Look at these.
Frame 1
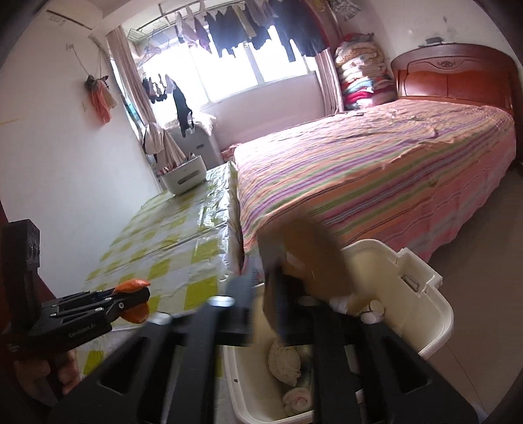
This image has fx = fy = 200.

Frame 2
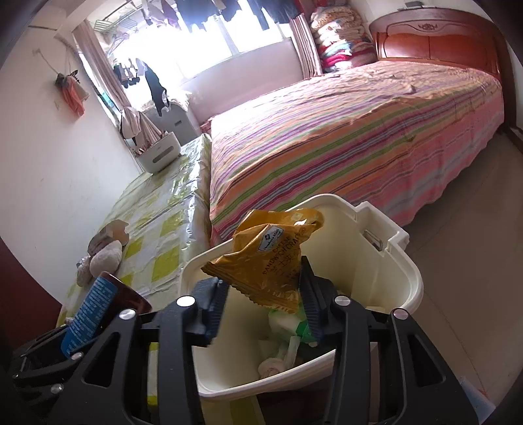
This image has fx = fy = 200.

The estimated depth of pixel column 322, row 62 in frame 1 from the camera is 7ft.
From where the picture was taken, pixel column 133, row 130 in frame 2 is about 5ft away.
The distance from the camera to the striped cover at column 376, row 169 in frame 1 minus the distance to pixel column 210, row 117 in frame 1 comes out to -6ft.
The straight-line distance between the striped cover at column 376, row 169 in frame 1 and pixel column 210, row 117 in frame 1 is 8ft.
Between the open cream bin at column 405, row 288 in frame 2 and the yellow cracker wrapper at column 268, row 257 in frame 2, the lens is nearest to the yellow cracker wrapper.
